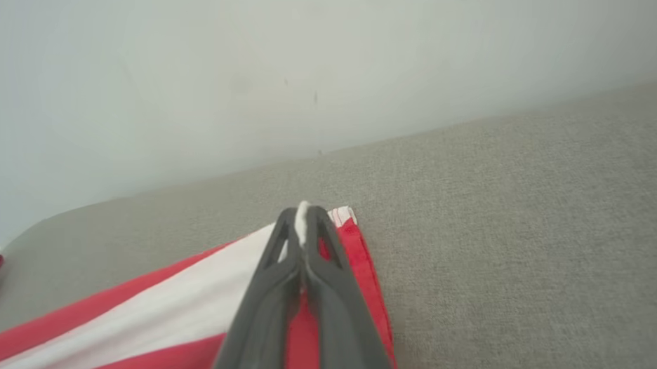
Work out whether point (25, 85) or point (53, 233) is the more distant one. It's point (25, 85).
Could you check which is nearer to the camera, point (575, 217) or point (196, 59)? Point (575, 217) is in front.
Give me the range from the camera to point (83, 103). Somewhere near 574 mm.
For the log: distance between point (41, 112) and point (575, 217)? approx 794 mm
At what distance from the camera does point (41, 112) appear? That's 601 mm.
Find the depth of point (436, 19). About 421 mm from the camera.
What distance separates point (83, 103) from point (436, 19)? Roughly 569 mm in a straight line.
